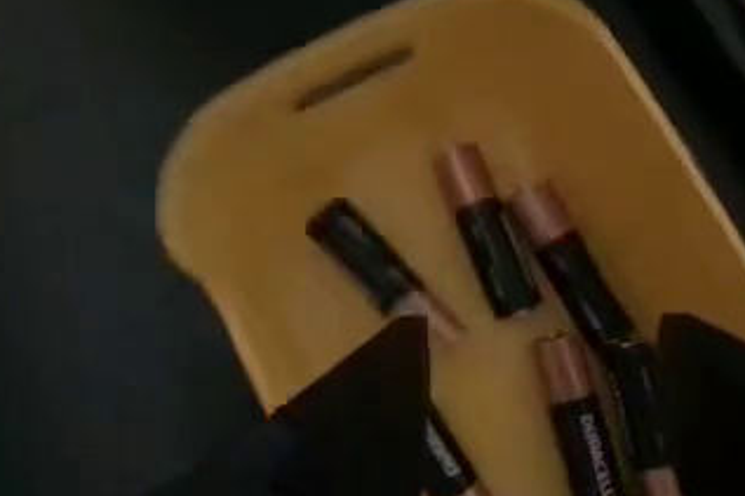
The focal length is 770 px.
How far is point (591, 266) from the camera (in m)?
0.208
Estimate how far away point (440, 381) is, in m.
0.208
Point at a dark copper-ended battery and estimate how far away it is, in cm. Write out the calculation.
Position in the image: (464, 175)
Edge pixels: (451, 147), (520, 312)
Apparent size = sqrt((520 - 451)^2 + (312 - 147)^2) = 179 px
True size ≈ 4.9 cm
Distance = focal length * true size / apparent size = 770 * 4.9 / 179 = 21.1 cm
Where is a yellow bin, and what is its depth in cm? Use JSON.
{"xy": [485, 64], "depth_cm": 19.1}
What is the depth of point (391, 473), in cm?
8.2
